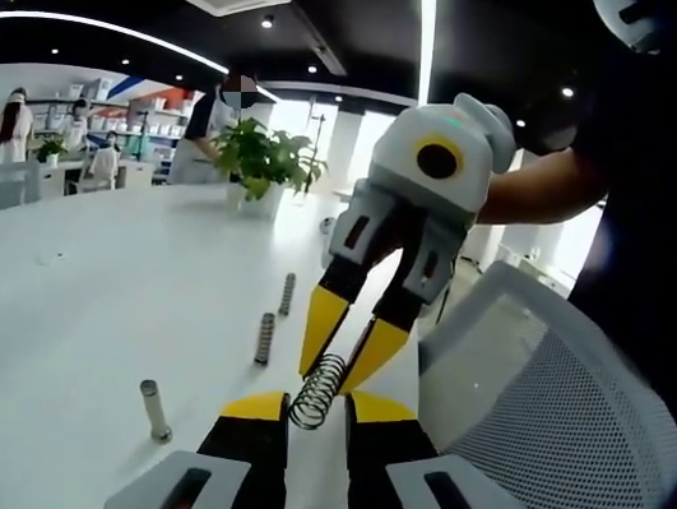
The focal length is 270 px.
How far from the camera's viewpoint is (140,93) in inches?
129.60

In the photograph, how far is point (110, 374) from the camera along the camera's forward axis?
0.156 metres

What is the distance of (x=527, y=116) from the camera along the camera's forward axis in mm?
3192

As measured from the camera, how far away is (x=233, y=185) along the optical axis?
87.7 centimetres

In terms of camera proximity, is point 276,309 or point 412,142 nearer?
point 412,142

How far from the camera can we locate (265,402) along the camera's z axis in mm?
88

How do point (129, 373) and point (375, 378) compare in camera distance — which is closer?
point (129, 373)

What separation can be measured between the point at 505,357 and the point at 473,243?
519.6 cm

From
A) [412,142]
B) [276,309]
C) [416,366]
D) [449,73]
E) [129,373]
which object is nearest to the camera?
[412,142]

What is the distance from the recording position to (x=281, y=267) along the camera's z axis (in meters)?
0.512

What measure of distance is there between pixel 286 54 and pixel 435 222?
5089 millimetres

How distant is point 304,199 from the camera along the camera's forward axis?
166.4 centimetres

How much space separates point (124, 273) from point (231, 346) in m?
0.231

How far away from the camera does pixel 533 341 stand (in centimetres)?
21.8

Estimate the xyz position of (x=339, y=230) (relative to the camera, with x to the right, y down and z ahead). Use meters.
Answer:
(0.001, -0.015, 0.164)

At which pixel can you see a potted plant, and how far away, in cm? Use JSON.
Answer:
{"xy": [263, 162], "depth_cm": 78.2}

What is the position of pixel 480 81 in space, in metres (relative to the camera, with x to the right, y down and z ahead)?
(2.099, -2.556, 2.949)

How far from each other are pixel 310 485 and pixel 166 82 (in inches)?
233.87
